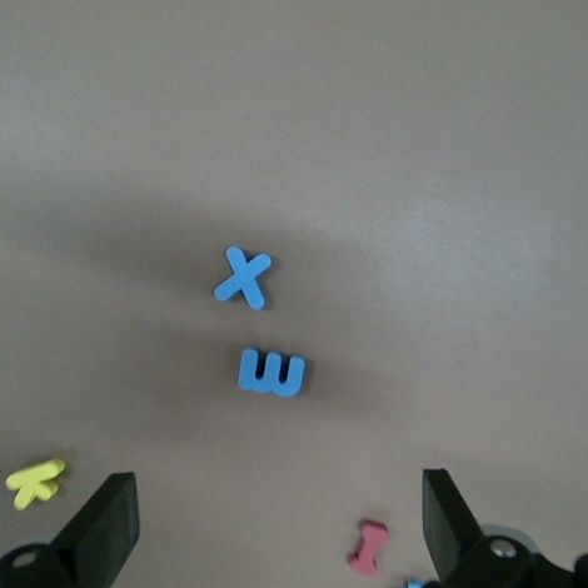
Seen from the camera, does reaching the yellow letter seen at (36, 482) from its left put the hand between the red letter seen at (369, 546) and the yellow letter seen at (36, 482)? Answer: no
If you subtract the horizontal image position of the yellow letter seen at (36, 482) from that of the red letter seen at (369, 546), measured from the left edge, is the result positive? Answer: yes
